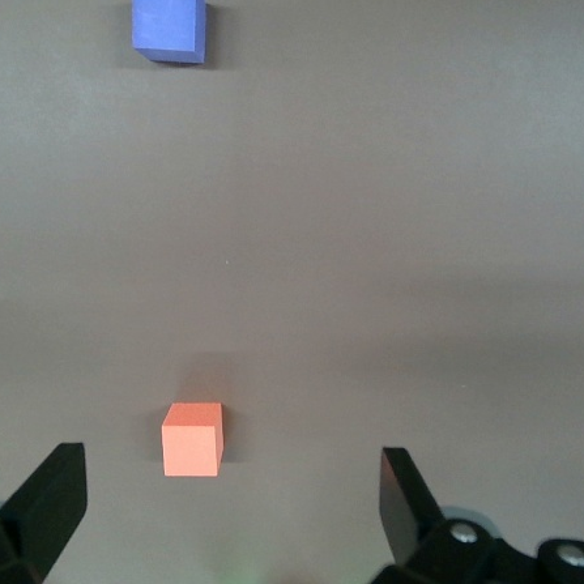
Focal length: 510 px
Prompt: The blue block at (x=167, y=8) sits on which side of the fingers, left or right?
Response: Left

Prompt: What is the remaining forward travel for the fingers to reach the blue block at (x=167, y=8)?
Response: 13.3 inches

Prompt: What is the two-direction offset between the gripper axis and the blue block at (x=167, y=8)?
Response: Left: 3.2 inches; up: 10.5 inches

